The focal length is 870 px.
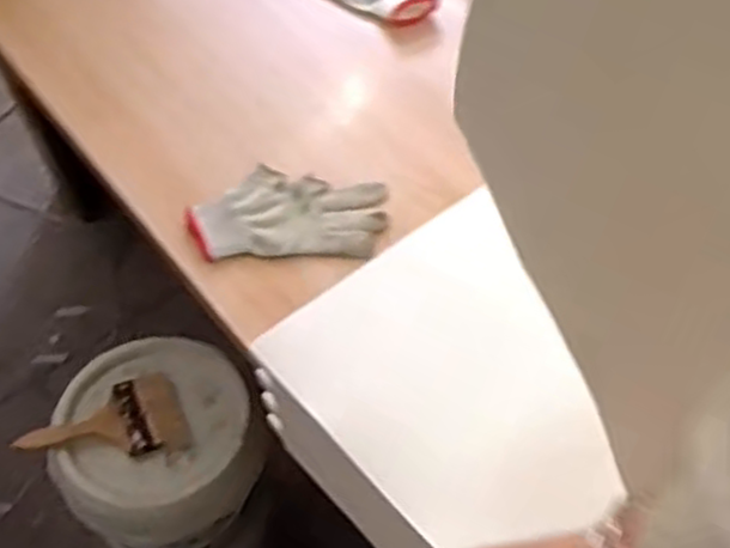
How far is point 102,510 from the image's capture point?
1032 mm

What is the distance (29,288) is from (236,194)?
1.09 m

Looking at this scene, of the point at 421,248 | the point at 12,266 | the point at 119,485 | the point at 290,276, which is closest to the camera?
the point at 421,248

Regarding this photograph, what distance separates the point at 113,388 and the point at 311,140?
1.417 feet

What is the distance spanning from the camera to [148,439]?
107.7 centimetres

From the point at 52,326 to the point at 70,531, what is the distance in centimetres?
44.0

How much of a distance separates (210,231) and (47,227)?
1150 mm

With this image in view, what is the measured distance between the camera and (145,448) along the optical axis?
1.08 m

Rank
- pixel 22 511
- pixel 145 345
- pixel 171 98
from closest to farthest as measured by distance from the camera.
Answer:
pixel 171 98 → pixel 145 345 → pixel 22 511

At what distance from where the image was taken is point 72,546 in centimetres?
150.6

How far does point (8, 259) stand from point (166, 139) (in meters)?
1.04

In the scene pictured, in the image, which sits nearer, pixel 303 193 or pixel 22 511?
pixel 303 193

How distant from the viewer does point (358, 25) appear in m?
1.05

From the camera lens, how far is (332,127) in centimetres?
95.4

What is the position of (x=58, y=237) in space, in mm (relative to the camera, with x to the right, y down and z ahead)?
(-645, -76, 1866)

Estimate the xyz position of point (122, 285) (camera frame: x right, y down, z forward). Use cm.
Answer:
(-50.5, 2.5, 183.8)

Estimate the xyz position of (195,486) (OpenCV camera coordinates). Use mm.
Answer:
(-205, 258, 1053)

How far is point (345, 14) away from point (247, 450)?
0.55m

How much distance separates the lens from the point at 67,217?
1.89 m

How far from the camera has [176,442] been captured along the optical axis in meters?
1.08

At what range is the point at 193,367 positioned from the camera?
1131mm

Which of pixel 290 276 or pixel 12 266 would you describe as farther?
pixel 12 266

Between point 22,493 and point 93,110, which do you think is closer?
point 93,110
